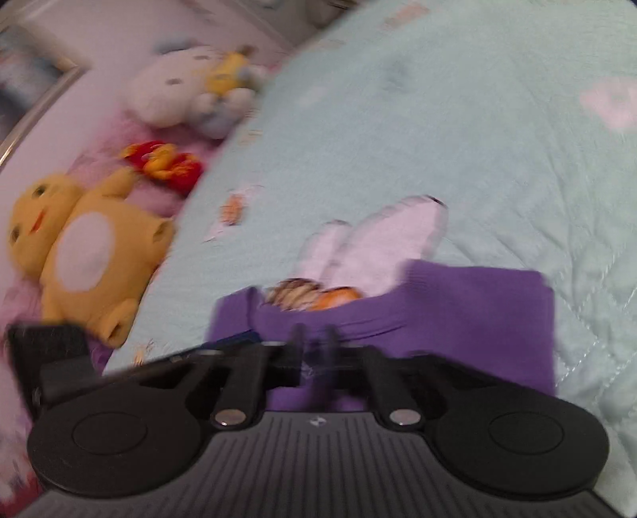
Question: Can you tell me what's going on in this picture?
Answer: A black gripper is positioned over a folded purple cloth on a pale quilted bed, with several stuffed toys lying along the far left side.

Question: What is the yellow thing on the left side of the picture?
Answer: It's a yellow plush toy with a smiling face and a pale belly.

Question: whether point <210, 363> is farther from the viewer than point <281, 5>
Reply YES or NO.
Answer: NO

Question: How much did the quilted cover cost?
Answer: I can't tell its price from the photo.

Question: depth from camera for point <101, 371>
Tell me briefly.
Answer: The range from the camera to point <101, 371> is 67.5 centimetres.

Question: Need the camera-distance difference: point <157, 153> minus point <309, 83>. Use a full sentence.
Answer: From the viewpoint, point <157, 153> is farther than point <309, 83> by approximately 29.9 centimetres.

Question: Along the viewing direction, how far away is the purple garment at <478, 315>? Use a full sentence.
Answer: The camera's distance to the purple garment at <478, 315> comes out to 11.4 centimetres.

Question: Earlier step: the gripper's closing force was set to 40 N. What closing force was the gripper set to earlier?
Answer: It was set to 40 N.

